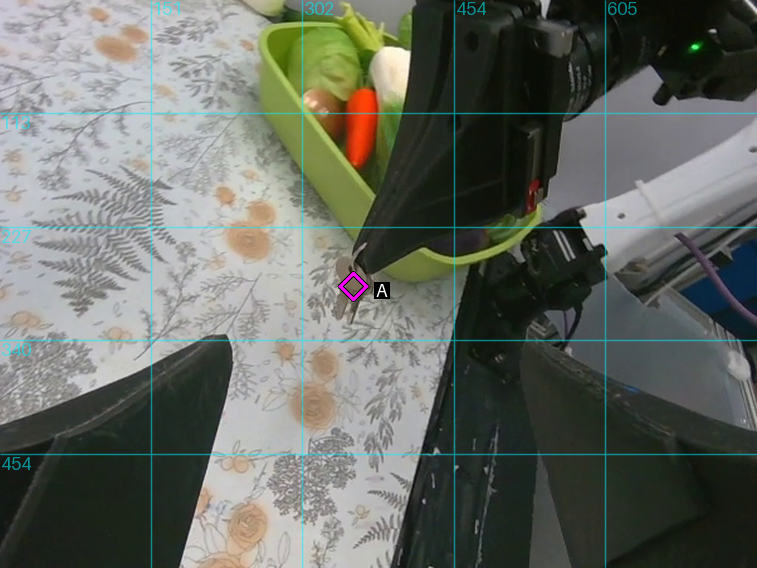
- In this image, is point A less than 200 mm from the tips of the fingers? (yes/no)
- Yes
